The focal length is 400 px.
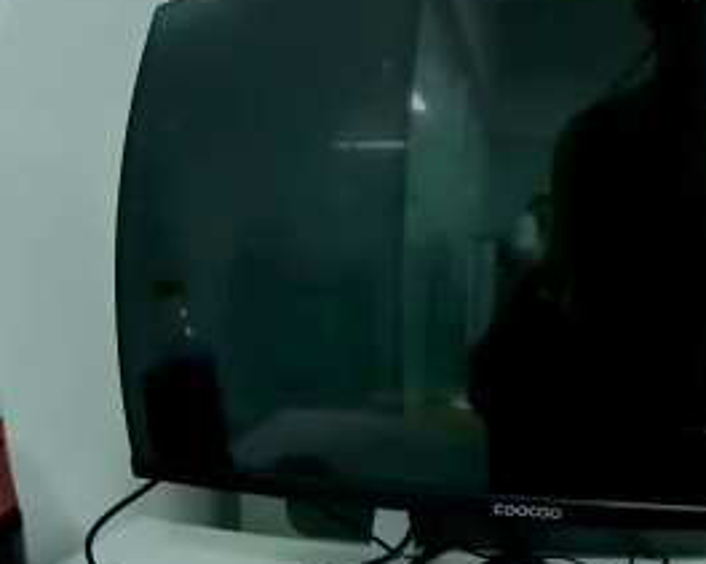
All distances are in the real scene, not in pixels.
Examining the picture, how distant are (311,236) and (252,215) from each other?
0.044m

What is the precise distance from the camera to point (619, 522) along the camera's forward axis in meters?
0.177

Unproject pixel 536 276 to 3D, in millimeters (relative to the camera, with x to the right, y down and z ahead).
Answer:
(97, -7, 211)

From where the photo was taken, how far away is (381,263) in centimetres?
24.5

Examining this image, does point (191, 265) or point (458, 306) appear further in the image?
point (191, 265)

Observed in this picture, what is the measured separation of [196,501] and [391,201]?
0.476 meters

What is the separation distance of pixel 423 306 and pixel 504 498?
0.127 m

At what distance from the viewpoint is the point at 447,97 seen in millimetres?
239

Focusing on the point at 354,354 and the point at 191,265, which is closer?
the point at 354,354

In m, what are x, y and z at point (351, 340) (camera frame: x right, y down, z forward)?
(-0.001, 0.034, 0.250)

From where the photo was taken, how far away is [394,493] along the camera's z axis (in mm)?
236

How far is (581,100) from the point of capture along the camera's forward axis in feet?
0.690

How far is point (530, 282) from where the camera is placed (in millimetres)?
212

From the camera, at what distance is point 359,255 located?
0.251 metres

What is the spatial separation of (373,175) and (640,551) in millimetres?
401

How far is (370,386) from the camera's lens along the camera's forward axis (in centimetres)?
24.4

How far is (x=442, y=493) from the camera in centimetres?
22.3

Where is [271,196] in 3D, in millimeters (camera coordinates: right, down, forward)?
(-50, -52, 276)

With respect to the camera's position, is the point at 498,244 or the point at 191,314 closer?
the point at 498,244

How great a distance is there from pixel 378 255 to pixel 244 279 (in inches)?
3.52

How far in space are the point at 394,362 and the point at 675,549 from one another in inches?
13.43
